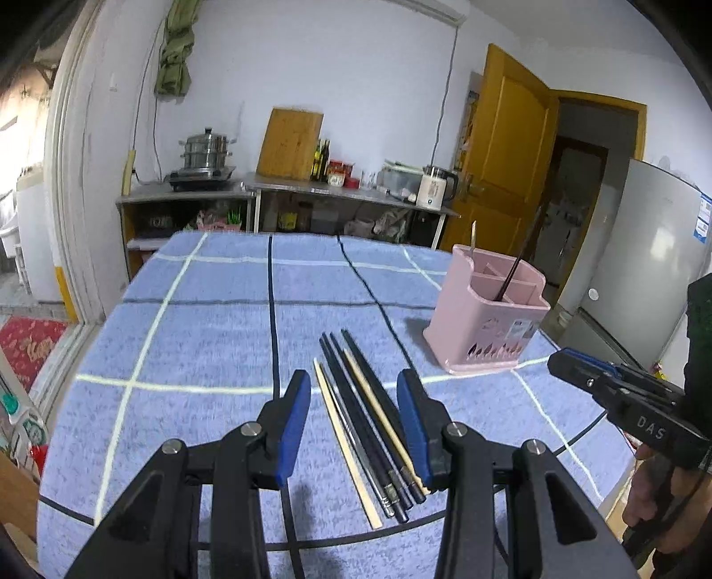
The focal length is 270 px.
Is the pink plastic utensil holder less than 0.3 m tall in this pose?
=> yes
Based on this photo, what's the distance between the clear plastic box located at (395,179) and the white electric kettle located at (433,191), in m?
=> 0.273
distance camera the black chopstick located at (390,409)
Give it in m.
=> 0.268
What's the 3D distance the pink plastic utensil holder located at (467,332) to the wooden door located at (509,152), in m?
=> 1.739
